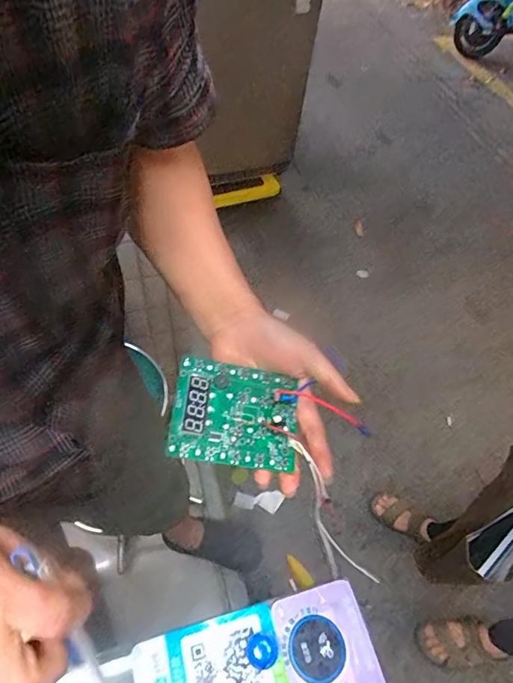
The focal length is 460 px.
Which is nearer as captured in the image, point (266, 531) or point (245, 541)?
point (245, 541)

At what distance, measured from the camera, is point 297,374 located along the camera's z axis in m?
0.431

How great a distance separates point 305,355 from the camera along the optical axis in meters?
0.420

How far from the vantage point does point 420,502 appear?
1477mm

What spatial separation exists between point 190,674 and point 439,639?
48.02 inches

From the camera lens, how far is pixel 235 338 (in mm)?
434

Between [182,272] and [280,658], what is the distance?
0.371m

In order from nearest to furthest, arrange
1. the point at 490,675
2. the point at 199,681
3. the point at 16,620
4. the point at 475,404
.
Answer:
the point at 16,620
the point at 199,681
the point at 490,675
the point at 475,404

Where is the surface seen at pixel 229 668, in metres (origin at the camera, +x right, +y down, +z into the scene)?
(-0.024, 0.291, 0.406)

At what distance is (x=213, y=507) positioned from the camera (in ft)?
4.449

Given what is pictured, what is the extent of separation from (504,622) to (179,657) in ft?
4.004

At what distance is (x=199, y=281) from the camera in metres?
0.450

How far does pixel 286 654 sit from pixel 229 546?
36.82 inches

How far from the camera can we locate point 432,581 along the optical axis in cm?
135.4

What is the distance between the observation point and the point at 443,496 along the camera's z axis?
149.0 centimetres

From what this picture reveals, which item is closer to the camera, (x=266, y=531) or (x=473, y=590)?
(x=473, y=590)

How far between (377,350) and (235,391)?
1.871 metres

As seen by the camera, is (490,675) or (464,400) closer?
(490,675)

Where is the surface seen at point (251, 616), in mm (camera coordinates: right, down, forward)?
(-5, 259, 428)

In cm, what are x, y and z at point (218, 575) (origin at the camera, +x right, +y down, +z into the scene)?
(-10.4, 64.4, 125.6)

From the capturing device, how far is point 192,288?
452mm

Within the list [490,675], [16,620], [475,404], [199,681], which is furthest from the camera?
[475,404]

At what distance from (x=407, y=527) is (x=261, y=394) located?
48.05 inches
